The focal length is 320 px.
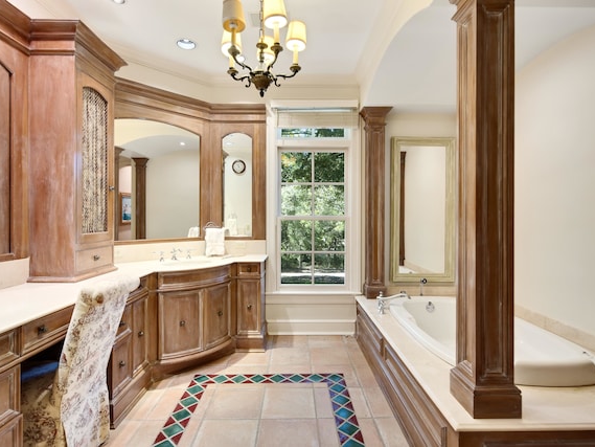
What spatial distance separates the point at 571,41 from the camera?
2.17 metres

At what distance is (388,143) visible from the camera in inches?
140

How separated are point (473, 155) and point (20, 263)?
104 inches

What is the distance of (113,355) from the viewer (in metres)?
2.12

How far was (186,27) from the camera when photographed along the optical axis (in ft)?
8.93

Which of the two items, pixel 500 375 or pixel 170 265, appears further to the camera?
pixel 170 265

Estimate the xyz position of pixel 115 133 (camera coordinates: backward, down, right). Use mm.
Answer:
(-3025, -826, -1666)

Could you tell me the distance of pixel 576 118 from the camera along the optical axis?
84.2 inches

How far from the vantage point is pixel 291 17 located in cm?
255

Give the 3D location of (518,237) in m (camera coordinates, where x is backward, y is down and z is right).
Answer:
(-2.71, 0.12, 1.88)

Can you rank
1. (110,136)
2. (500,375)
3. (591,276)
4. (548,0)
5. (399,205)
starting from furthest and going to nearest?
(399,205) > (110,136) > (591,276) > (548,0) > (500,375)

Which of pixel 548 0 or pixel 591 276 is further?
pixel 591 276

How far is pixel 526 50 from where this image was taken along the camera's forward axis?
7.83ft

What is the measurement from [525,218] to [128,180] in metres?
3.53

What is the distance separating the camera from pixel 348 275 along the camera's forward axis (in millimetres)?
3707

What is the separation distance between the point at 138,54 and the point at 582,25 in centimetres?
355

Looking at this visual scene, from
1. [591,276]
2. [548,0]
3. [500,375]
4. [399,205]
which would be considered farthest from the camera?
[399,205]

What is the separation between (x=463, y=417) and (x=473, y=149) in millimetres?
1115

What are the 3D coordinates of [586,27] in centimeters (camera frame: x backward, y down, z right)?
(-206, -127, 188)

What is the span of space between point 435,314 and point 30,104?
3638 millimetres

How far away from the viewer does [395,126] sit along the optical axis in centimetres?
355

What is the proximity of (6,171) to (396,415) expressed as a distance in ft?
9.51

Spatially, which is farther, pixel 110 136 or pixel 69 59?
pixel 110 136
